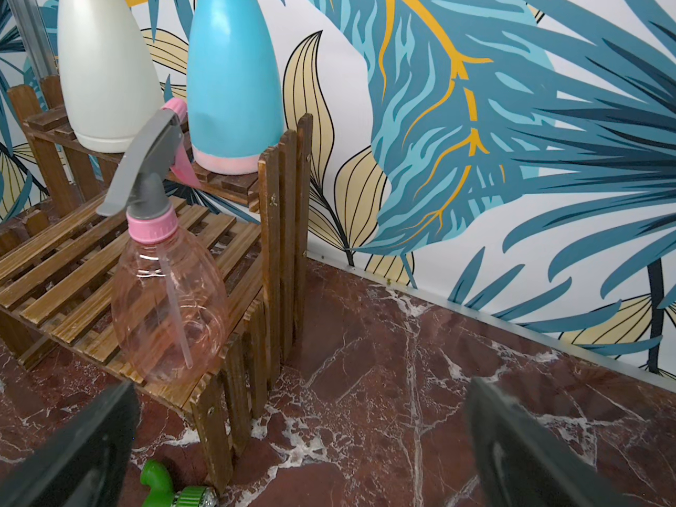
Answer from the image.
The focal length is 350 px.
what sideways move puts the gripper in line with the cream-white bottle located at (x=111, y=86)? Reply in plain English.
Best guess: 162 millimeters to the left.
Give the straight-line distance between the light blue bottle located at (x=233, y=80) and the tool tip. Reply in plain English.
roughly 223 millimeters
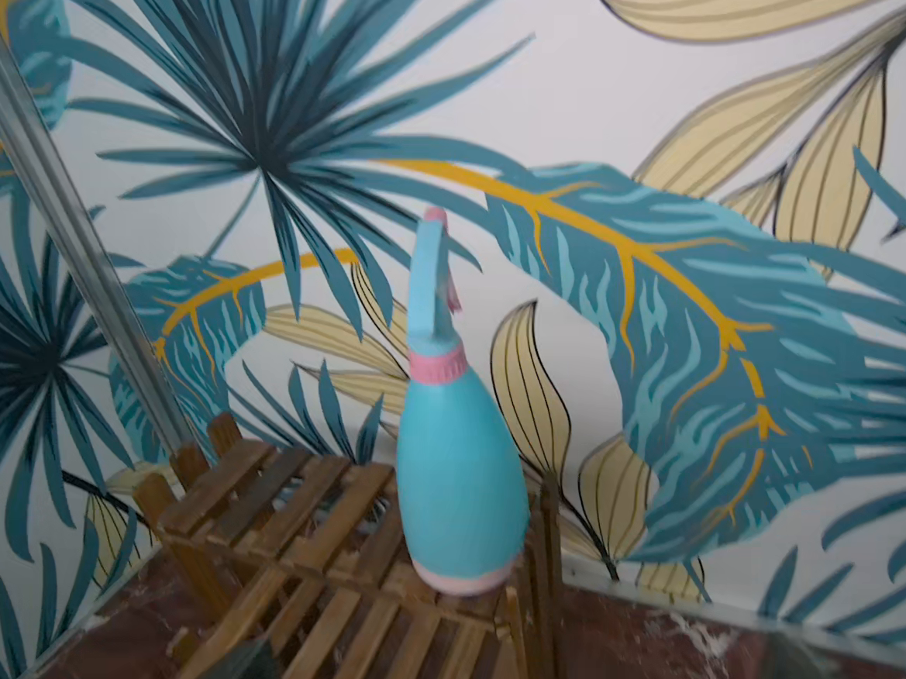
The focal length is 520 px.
what sideways move puts the gripper in line with the light blue bottle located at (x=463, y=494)? Reply in plain English.
Best guess: 32 millimeters to the left.
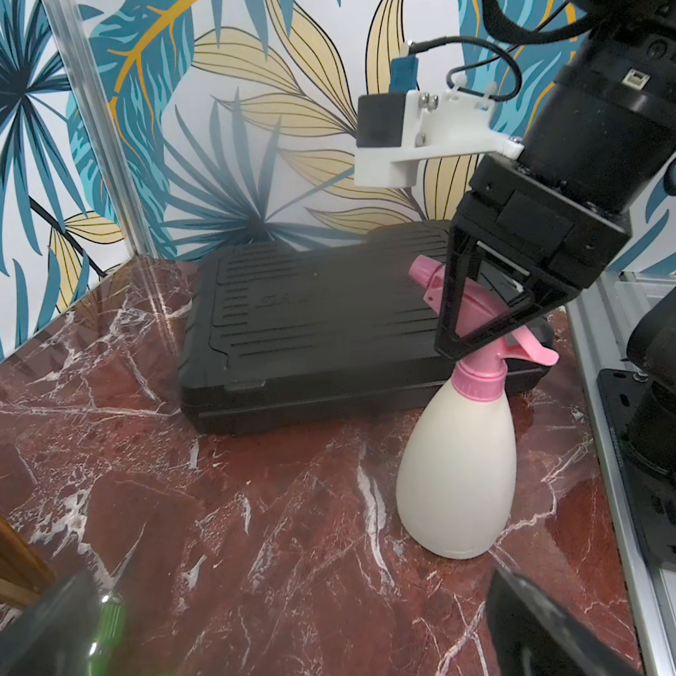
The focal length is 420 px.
what sideways move puts the gripper in line with the black case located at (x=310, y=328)? Reply in plain English.
Best guess: 20 millimeters to the right.
